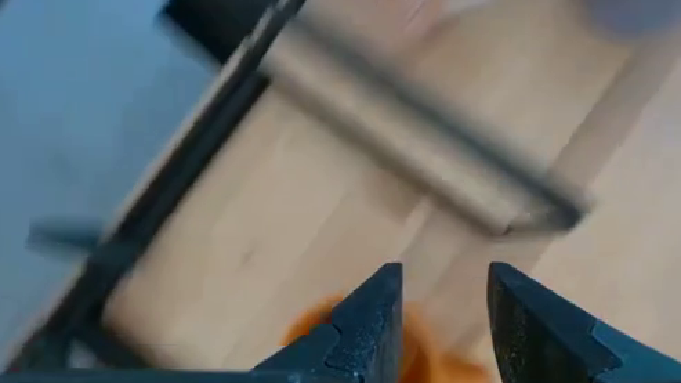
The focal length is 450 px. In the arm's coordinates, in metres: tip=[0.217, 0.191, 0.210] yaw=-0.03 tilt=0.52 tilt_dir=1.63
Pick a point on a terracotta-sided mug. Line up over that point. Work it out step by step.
Terracotta-sided mug: pixel (451, 376)
Going straight down, the gripper lands at: (432, 278)
Offset right in the image ≈ 0.012 m
Offset up in the image ≈ -0.068 m
Image right, in the arm's axes = (cos(yaw), sin(yaw)) = (cos(-0.03), sin(-0.03)) = (1.000, -0.030)
Image up, in the arm's axes = (-sin(yaw), cos(yaw)) = (0.030, 1.000)
Move = offset right × image right + offset up × image up = 0.012 × (1.000, -0.030) + (-0.068) × (0.030, 1.000) = (0.010, -0.068) m
Goal = tip + move = (0.217, 0.191) + (0.010, -0.068) = (0.227, 0.123) m
Length of the move = √(0.010² + (-0.068)²) = 0.069 m
Lined up before moving (within 0.02 m)? 0.069 ≥ 0.02, so no
